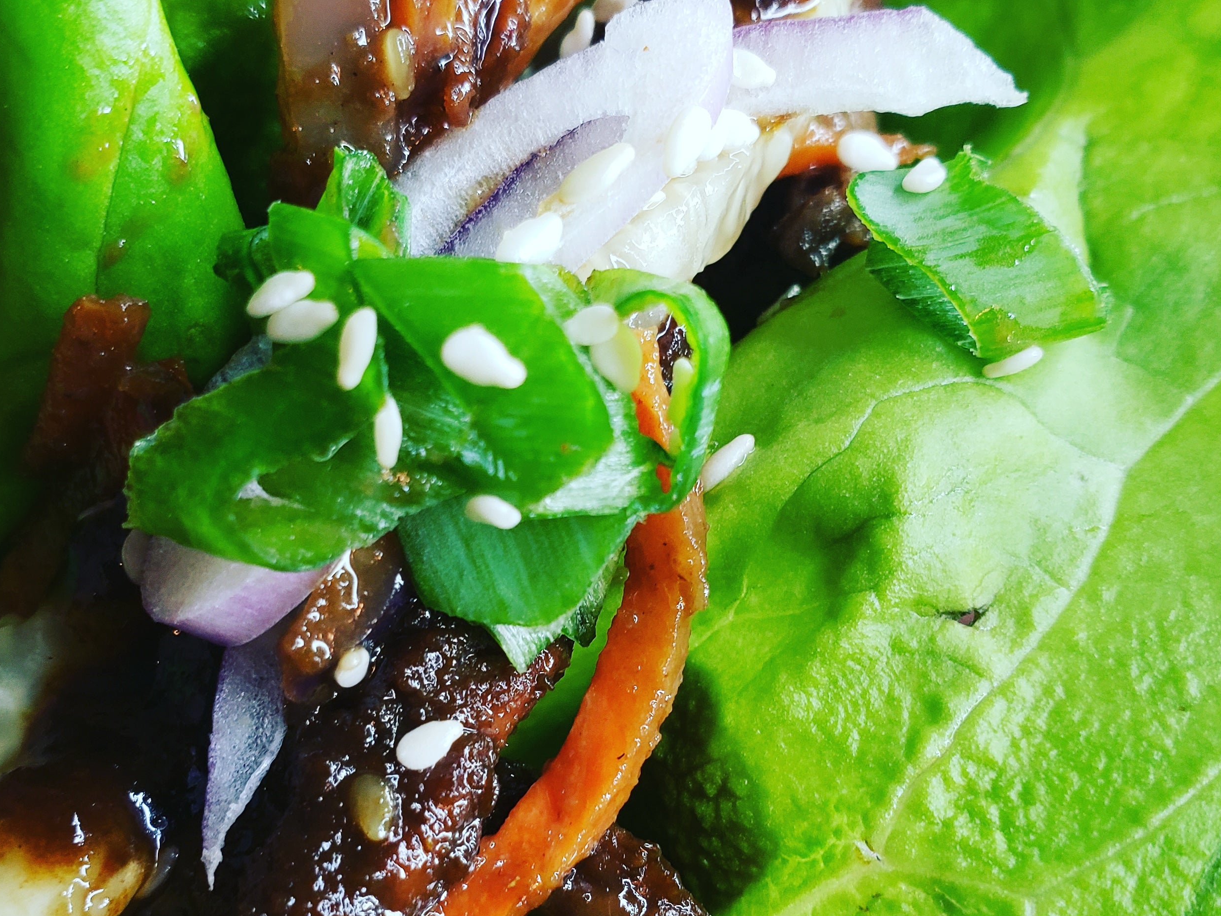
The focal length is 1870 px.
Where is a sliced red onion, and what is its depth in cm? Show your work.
Location: (570, 100)
Edges: (411, 231), (728, 28)
Apparent span = √((728 - 411)² + (231 - 28)²) = 376 px
True span ≈ 1.9 cm
Depth = focal length · true span / apparent span = 1870 · 1.9 / 376 = 9.4 cm
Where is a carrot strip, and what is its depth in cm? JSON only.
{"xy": [572, 773], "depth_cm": 8.9}
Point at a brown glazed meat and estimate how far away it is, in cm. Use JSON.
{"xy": [325, 871], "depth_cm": 8.5}
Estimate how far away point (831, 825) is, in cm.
9.0
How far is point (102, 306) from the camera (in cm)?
8.8
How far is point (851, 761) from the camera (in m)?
0.090
